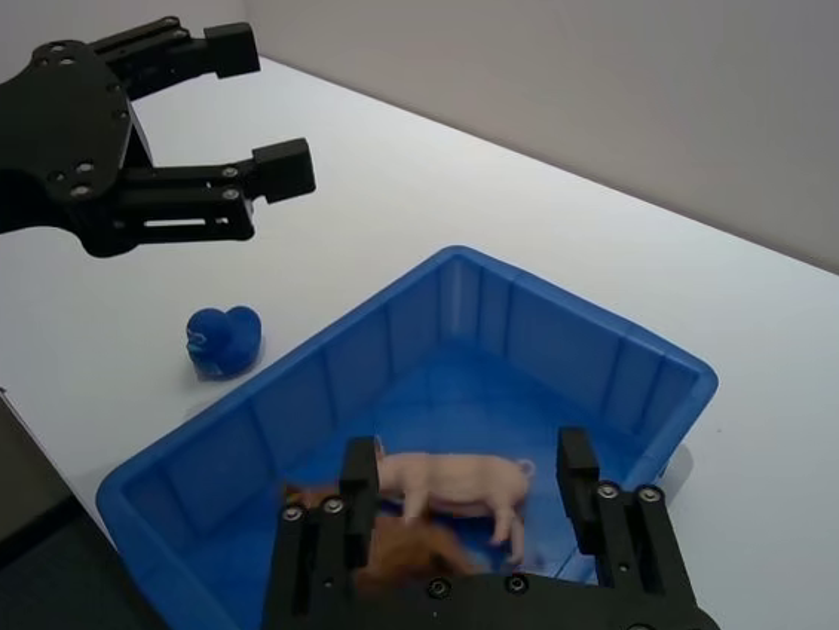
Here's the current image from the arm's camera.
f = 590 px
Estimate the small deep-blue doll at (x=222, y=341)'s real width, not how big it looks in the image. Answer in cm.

Approx. 4.6 centimeters.

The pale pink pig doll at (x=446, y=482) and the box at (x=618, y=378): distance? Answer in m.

Approx. 0.115 meters.

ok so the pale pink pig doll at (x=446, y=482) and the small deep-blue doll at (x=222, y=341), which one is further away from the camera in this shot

The small deep-blue doll.

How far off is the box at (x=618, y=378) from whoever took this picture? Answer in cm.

Approx. 33.1 centimeters.

